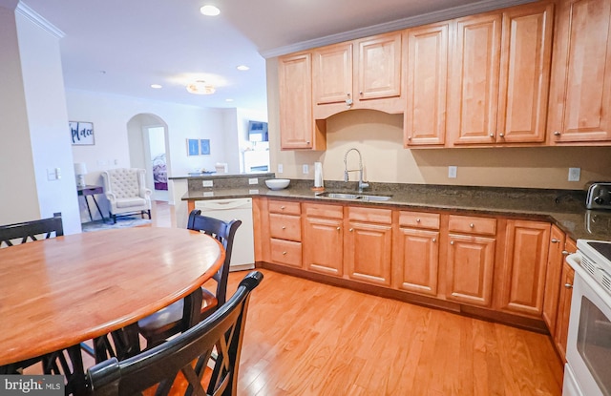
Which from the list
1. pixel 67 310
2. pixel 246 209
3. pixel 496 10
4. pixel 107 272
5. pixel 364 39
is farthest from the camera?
pixel 246 209

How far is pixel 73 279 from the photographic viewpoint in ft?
4.11

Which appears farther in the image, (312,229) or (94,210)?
(94,210)

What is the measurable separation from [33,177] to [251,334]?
232 cm

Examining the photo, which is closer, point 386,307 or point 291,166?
point 386,307

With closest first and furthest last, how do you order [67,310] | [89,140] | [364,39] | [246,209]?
1. [67,310]
2. [364,39]
3. [246,209]
4. [89,140]

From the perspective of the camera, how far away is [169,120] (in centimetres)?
758

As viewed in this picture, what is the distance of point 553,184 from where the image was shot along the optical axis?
8.46ft

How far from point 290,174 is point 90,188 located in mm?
4142

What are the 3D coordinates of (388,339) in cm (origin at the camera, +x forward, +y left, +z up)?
(222, -59, -100)

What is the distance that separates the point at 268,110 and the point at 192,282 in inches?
120

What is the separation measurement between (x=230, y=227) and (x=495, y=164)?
2386mm

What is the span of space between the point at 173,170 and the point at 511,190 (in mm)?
7116

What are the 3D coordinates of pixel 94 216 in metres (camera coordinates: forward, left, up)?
(6.30, 4.23, -0.36)

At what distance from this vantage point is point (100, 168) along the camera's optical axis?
6.28 m

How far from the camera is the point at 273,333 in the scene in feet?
7.59

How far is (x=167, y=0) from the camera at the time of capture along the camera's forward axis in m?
2.45

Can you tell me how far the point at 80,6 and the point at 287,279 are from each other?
9.85ft

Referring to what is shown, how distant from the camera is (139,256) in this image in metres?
1.51

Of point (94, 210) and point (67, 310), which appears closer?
point (67, 310)

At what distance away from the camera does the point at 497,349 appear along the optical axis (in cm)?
208

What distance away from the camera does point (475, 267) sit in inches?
94.6

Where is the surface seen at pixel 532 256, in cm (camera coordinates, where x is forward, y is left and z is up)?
(218, -158, -41)
